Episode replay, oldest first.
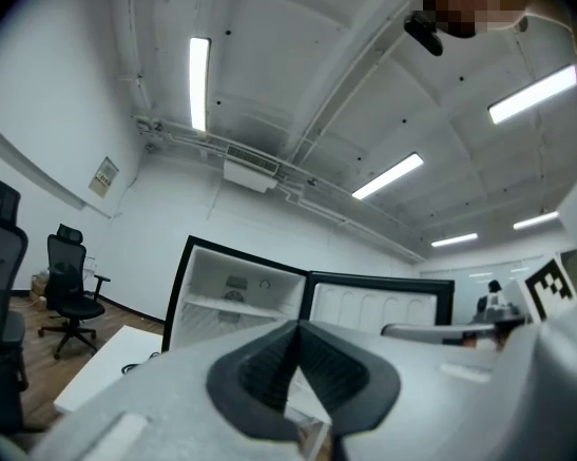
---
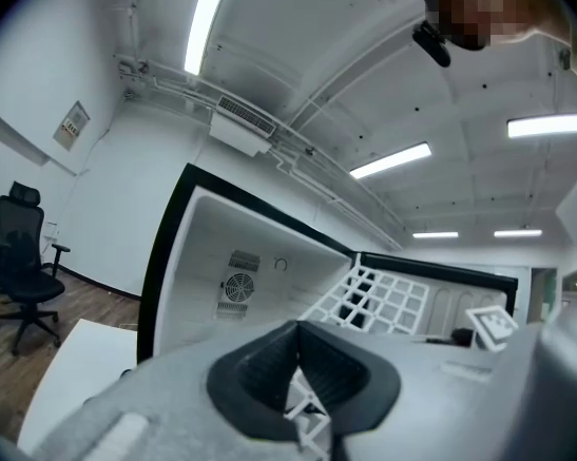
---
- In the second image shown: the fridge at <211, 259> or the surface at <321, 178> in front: the fridge at <211, 259>
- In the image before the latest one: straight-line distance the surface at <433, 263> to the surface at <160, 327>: 7.3 metres
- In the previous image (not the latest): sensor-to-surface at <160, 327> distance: 2.0 metres
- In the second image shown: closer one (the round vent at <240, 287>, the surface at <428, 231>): the round vent at <240, 287>
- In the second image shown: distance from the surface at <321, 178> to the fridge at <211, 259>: 3.3 metres
